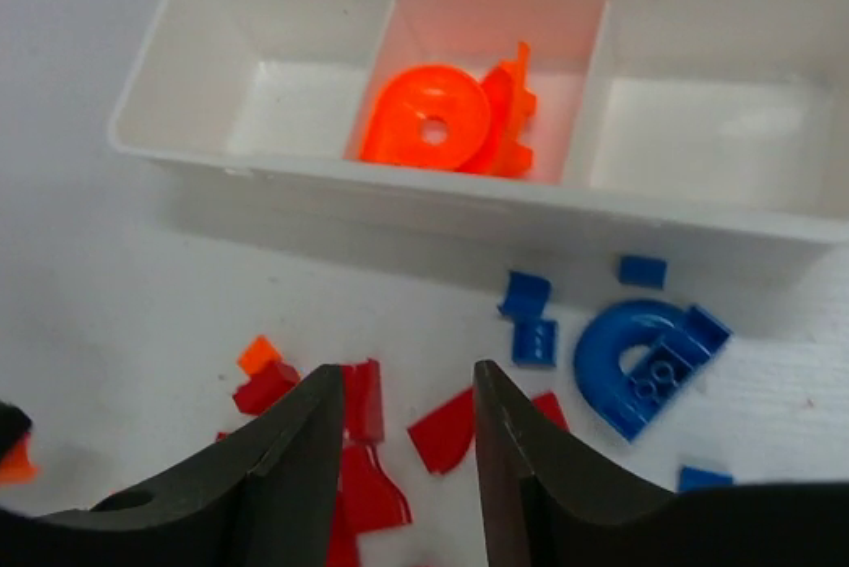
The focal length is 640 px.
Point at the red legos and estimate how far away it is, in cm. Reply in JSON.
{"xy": [354, 484], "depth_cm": 23.2}
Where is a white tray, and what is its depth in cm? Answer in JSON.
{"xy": [476, 212], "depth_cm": 21.9}
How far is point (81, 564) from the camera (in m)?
0.045
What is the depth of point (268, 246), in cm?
29.7
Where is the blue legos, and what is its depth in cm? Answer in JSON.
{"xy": [646, 363], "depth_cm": 20.9}
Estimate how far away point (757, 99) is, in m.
0.236
